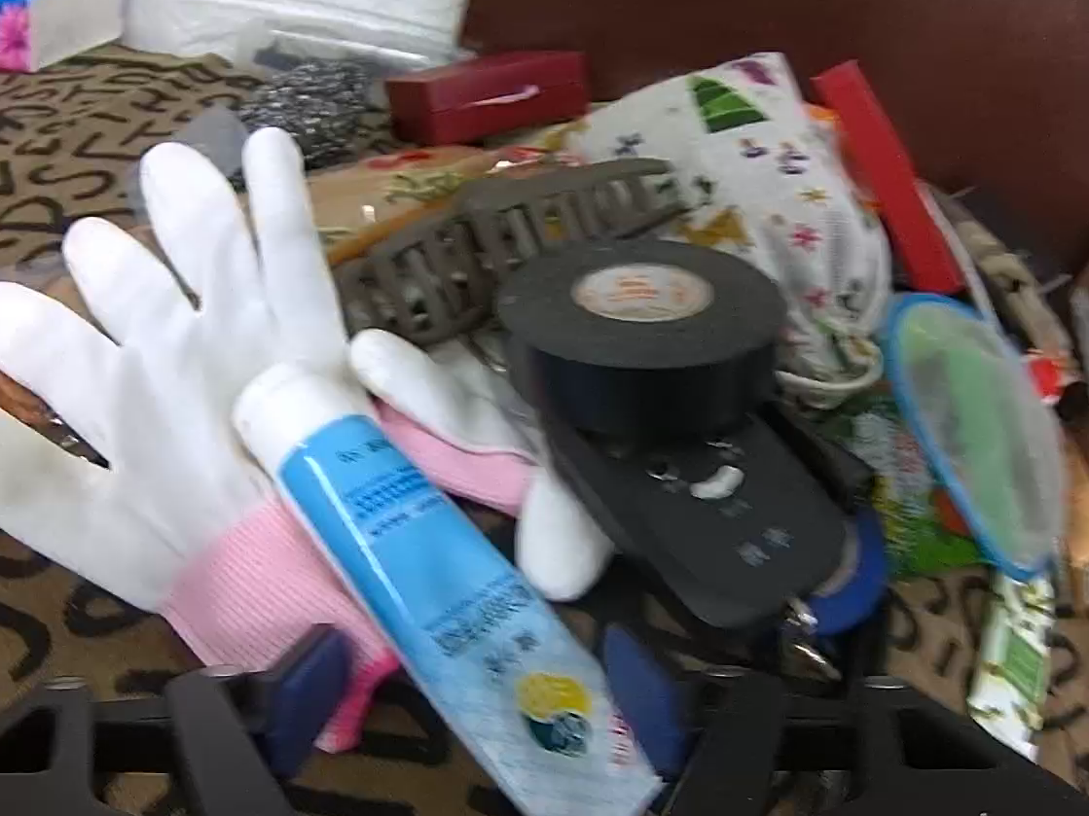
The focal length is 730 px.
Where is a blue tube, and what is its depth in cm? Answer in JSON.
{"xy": [412, 553], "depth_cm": 16.0}
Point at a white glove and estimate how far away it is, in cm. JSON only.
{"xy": [129, 408], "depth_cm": 16.2}
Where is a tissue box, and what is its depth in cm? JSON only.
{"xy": [14, 8], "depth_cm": 30.9}
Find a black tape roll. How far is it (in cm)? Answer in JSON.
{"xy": [646, 348], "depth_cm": 16.4}
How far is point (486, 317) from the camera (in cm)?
22.3
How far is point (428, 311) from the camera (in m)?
0.213
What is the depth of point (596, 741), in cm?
15.4
